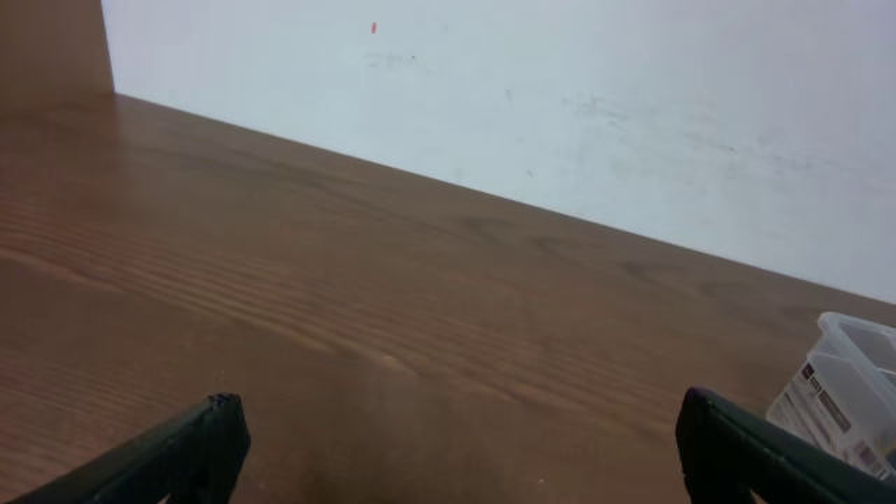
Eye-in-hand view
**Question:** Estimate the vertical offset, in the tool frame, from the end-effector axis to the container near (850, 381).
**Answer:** 12.8 centimetres down.

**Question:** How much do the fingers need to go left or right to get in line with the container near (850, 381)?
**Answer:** 25.6 centimetres to the right.

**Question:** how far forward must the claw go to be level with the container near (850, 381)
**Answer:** Approx. 15.2 centimetres.

